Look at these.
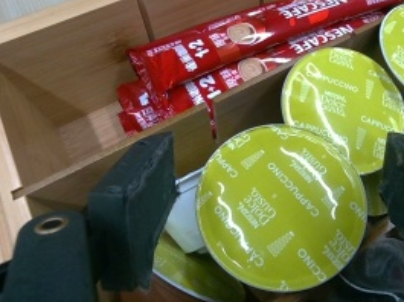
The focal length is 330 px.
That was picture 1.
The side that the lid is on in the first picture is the right.
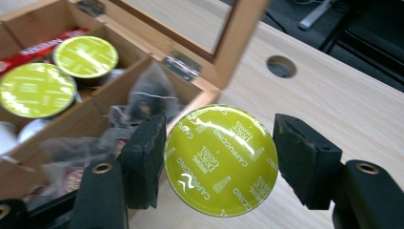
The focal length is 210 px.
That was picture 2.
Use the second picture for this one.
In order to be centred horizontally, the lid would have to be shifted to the right.
